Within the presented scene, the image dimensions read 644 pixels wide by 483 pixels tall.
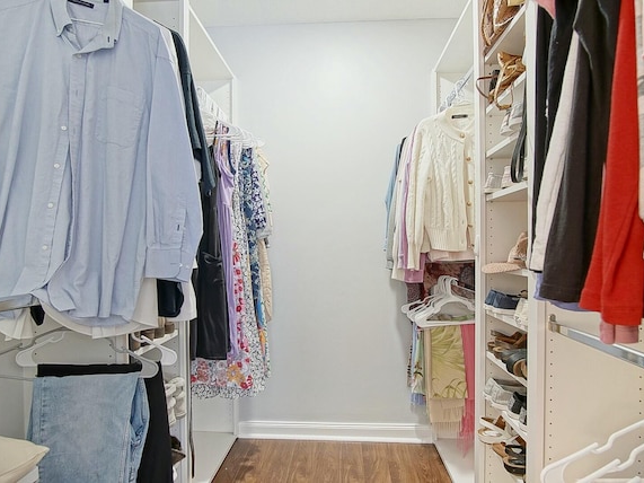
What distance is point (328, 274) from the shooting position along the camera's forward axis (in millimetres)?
2909

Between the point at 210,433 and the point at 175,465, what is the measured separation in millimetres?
1091

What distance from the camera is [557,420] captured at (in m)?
1.26

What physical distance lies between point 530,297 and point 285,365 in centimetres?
187

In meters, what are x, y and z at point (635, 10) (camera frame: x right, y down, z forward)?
(0.43, -0.32, 0.67)

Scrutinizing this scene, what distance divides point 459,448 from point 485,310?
3.87 feet

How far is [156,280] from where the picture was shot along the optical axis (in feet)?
4.18

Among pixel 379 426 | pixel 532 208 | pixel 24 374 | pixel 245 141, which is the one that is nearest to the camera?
pixel 532 208

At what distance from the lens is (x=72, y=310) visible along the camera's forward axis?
1157 mm

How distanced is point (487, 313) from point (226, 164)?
47.6 inches

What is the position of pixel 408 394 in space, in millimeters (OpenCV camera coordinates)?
(518, 913, 2883)

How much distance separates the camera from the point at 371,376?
290 centimetres

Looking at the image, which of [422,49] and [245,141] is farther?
[422,49]

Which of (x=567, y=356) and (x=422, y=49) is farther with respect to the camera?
(x=422, y=49)

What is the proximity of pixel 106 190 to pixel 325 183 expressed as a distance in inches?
71.5

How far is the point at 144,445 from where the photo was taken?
4.41 feet

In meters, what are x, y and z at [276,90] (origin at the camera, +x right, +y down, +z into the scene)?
(-0.28, -0.92, 2.93)

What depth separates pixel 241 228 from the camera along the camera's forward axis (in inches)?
84.7

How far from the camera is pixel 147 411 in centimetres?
129

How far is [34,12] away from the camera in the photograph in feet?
3.86

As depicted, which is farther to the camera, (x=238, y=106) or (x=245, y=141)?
(x=238, y=106)

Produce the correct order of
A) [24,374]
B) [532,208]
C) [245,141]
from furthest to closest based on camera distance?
[245,141], [24,374], [532,208]

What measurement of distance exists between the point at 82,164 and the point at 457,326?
6.10ft
